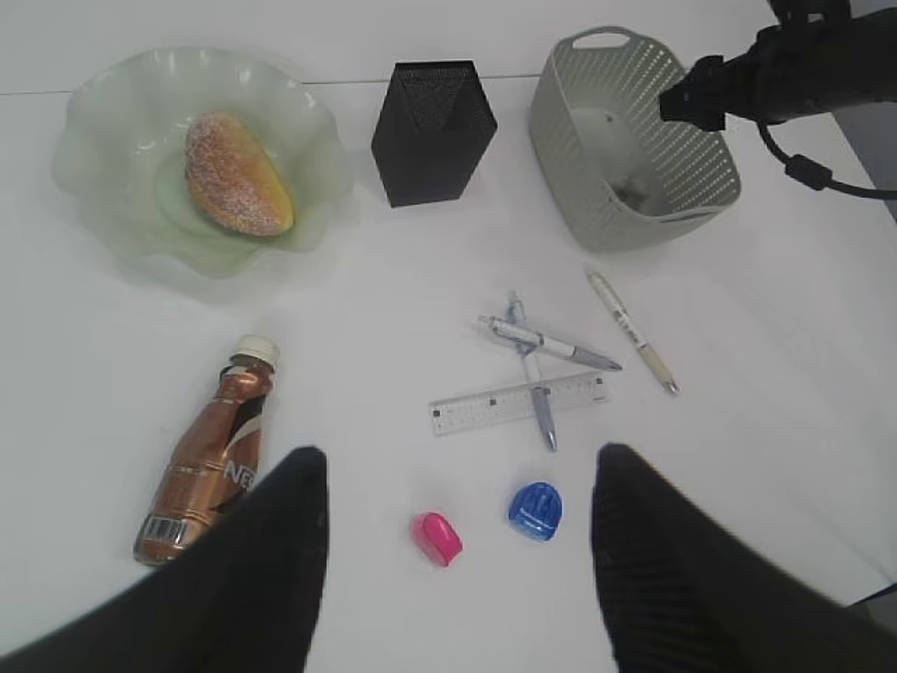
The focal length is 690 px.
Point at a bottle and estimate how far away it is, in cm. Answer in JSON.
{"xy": [210, 473], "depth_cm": 44.6}
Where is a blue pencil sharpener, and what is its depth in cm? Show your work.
Location: (534, 512)
Opposite edges: (525, 533), (549, 485)
Size in the image = √((549 - 525)² + (533 - 485)²) = 54 px
Actual size ≈ 4.1 cm
Depth = focal length · actual size / size in the image = 690 · 4.1 / 54 = 52.4 cm
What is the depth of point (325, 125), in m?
0.598
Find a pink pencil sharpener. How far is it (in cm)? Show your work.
Location: (435, 533)
Opposite edges: (416, 517), (455, 555)
Size in the image = √((455 - 416)² + (555 - 517)²) = 54 px
Actual size ≈ 3.9 cm
Depth = focal length · actual size / size in the image = 690 · 3.9 / 54 = 49.8 cm
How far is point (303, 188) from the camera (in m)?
0.598
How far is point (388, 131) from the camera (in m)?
0.606
